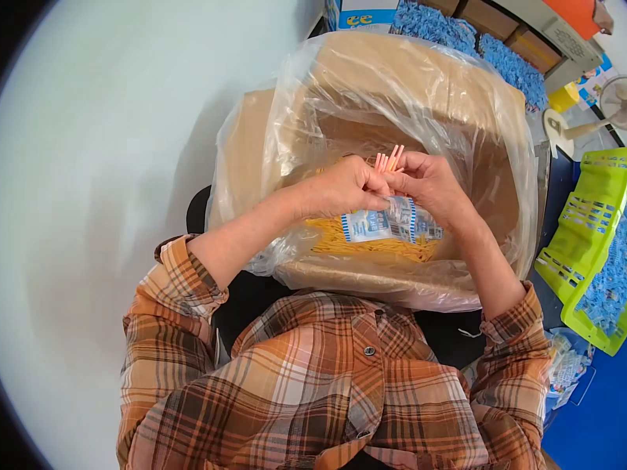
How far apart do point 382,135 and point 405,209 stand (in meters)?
0.239

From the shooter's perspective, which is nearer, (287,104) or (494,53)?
(287,104)

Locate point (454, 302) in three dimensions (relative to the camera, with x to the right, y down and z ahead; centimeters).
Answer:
(20.2, 9.9, 29.8)

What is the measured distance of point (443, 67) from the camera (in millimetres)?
266

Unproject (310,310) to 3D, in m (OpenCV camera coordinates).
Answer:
(-0.005, 0.106, 0.328)

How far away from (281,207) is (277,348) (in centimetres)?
14.2

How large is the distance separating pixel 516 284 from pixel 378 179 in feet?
0.721

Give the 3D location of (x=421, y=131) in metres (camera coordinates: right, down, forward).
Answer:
(0.158, -0.157, 0.313)

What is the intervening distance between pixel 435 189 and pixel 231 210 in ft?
0.859

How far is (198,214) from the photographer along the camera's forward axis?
1.296 ft

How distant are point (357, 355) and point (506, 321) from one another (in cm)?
18.7

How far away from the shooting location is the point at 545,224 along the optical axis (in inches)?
12.14

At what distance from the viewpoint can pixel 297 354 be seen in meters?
0.217

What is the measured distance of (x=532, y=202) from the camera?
24.9 cm

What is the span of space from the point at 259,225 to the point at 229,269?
0.059 m

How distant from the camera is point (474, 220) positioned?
0.759ft

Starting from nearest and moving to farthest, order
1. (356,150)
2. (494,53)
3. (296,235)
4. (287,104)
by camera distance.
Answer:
(287,104) < (296,235) < (356,150) < (494,53)

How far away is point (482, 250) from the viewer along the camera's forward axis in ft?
0.751

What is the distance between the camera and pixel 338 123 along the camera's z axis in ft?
1.226

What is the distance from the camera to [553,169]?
295 millimetres

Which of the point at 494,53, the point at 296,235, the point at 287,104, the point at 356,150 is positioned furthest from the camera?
the point at 494,53

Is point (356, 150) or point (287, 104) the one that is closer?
point (287, 104)

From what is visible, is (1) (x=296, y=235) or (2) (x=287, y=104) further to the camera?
(1) (x=296, y=235)
